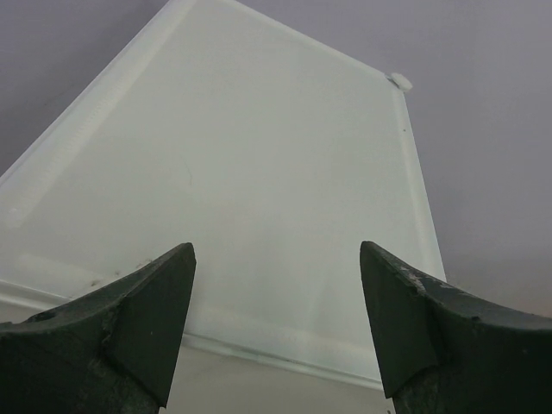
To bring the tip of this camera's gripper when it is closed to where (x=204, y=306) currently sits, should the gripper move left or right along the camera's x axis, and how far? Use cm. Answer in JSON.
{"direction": "left", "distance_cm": 3.8}

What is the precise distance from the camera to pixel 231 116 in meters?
0.277

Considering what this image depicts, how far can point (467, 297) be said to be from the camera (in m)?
0.086

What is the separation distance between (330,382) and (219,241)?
10.3cm

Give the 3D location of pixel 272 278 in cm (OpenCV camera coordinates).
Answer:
(-0.6, 4.4, 20.5)

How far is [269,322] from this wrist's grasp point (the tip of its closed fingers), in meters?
0.060

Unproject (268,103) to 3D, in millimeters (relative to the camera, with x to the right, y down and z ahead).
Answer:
(-12, -95, 310)

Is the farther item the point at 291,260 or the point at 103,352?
the point at 291,260

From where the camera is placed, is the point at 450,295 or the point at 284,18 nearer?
the point at 450,295

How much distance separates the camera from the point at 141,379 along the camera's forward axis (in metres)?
0.091

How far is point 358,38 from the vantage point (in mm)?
522

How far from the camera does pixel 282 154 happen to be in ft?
0.905

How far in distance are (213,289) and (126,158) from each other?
0.101 metres

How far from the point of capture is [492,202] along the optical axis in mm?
591

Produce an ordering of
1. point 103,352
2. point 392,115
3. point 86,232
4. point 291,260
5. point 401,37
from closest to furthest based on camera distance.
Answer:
point 103,352
point 86,232
point 291,260
point 392,115
point 401,37

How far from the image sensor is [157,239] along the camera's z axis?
0.189 metres

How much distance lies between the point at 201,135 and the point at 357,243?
5.63 inches

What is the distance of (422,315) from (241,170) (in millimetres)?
184

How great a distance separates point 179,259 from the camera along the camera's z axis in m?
0.126

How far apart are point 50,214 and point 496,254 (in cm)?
73.2

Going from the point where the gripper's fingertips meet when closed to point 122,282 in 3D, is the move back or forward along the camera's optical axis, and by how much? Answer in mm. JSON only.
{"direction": "back", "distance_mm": 50}

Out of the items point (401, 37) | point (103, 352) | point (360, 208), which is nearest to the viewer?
point (103, 352)

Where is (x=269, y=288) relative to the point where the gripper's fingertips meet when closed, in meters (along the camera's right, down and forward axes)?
(-0.005, 0.030, 0.051)

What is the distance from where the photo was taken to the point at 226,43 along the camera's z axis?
343 millimetres

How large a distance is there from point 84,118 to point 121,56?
0.080 meters

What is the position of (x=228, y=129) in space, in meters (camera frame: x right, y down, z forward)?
(-0.042, -0.061, 0.267)

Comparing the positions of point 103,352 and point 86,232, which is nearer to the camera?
point 103,352
